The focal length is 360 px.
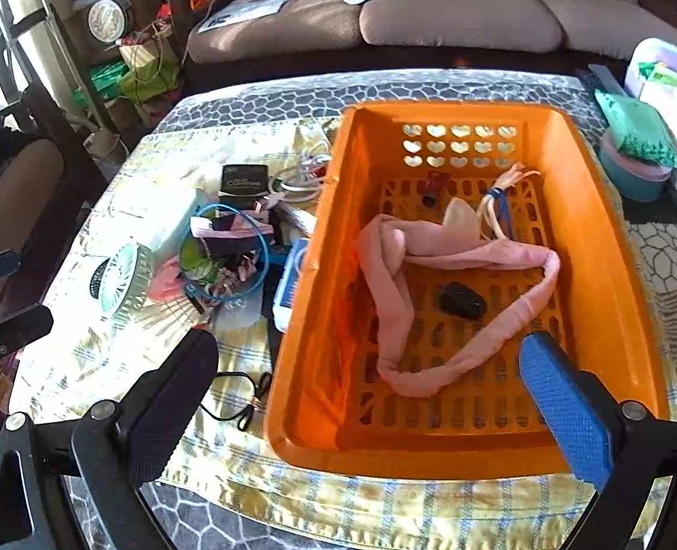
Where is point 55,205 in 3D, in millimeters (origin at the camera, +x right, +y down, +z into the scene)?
(-802, -162, 783)

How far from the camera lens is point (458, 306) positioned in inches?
11.00

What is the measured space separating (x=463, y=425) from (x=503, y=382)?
46 mm

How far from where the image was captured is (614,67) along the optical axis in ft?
2.583

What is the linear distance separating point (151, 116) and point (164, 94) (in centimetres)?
15.9

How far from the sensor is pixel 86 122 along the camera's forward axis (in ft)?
3.409

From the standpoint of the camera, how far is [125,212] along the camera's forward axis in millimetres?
475

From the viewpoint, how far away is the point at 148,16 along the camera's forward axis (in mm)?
1294

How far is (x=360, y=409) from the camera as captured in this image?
0.865 ft

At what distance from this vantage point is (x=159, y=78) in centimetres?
117.0

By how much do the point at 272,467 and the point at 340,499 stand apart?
58 millimetres

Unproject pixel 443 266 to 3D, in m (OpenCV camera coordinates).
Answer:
(0.087, -0.007, 0.295)

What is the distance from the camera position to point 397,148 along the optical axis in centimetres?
37.6

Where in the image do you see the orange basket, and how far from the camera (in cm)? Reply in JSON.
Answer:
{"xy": [615, 275], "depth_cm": 20.6}

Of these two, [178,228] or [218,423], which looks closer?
[218,423]

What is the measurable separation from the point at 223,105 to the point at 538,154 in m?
0.545

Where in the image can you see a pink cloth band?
[465,257]

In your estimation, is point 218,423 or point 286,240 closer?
point 218,423

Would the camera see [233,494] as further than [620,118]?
No
